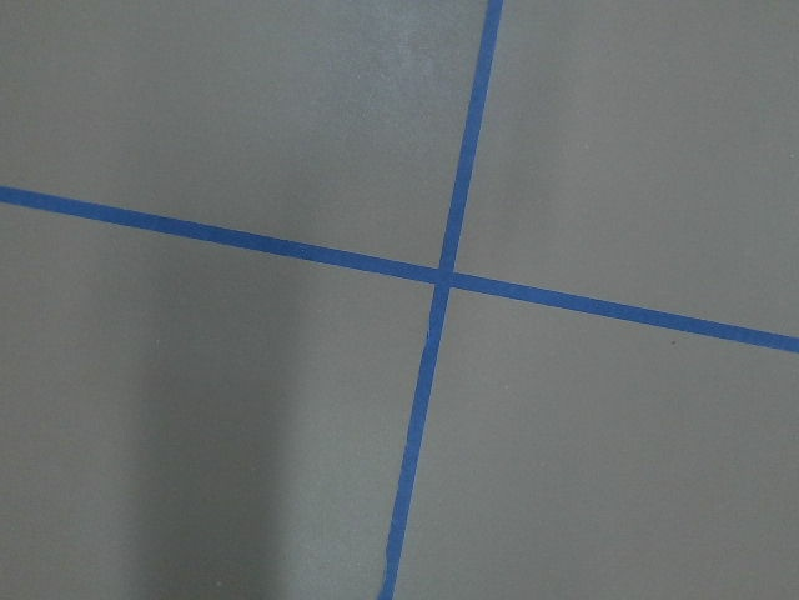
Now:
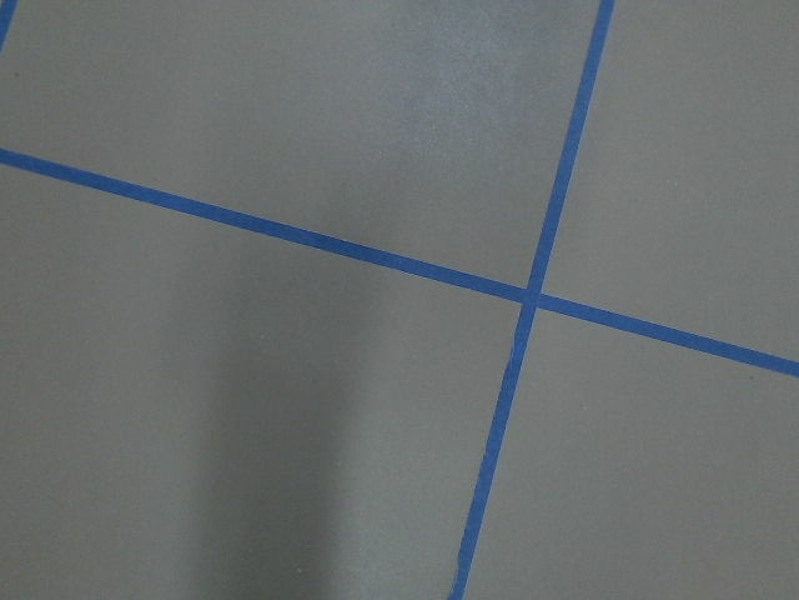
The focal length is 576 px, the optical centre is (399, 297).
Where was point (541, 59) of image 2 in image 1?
[441, 38]
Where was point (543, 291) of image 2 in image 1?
[456, 270]
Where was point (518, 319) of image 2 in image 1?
[432, 300]
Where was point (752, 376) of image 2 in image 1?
[670, 340]
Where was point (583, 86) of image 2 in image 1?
[485, 63]
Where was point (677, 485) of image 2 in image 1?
[603, 453]
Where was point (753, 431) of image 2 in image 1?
[675, 394]
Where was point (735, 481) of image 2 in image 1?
[661, 445]
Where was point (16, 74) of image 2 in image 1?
out of view
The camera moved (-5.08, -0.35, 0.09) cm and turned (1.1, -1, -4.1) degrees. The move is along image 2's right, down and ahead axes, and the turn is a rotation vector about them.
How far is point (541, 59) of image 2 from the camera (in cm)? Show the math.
Same point in image 1: (441, 38)
Lens distortion: small
Without the rotation = (441, 38) rotated by (-1.1, 1, 4.1) degrees = (469, 55)
Disparity in x = 469 - 541 = -72 px
Pixels from centre = 469 - 399 = 70 px
Depth = (focal length * move right - pixels from centre * move ahead) / disparity = (576 * (-5.08) - 70 * 0.09) / (-72) = (-2926.08 - 6.3) / (-72) = -2932.38 / (-72) = 40.7 cm
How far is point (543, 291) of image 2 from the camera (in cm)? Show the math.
Same point in image 1: (456, 270)
Lens distortion: small
Without the rotation = (456, 270) rotated by (-1.1, 1, 4.1) degrees = (468, 286)
Disparity in x = 468 - 543 = -75 px
Pixels from centre = 468 - 399 = 69 px
Depth = (focal length * move right - pixels from centre * move ahead) / disparity = (576 * (-5.08) - 69 * 0.09) / (-75) = (-2926.08 - 6.21) / (-75) = -2932.29 / (-75) = 39.1 cm
